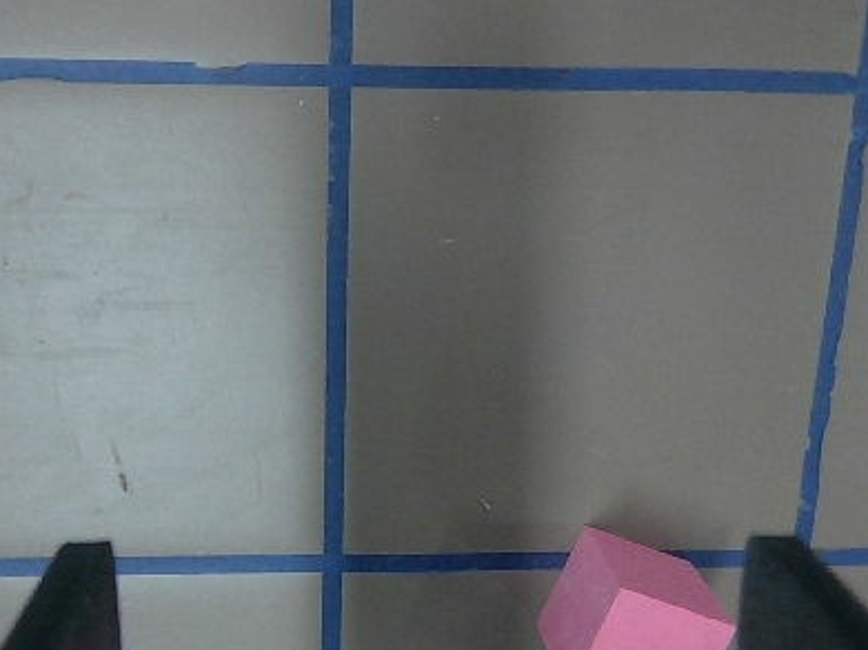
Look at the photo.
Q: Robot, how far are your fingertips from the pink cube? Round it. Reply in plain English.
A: The straight-line distance between the gripper tips and the pink cube is 35 centimeters.
